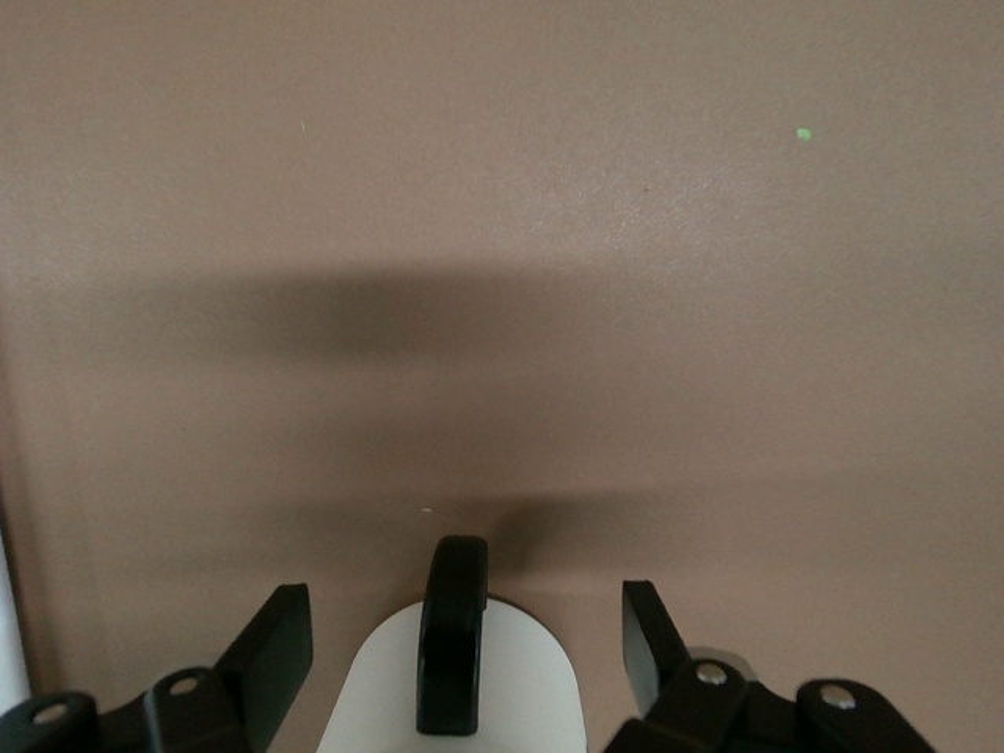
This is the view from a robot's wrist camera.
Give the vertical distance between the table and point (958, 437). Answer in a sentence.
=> Its height is 0.0 centimeters.
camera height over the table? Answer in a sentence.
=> It's 19.9 centimeters up.
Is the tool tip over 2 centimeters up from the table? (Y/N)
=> Y.
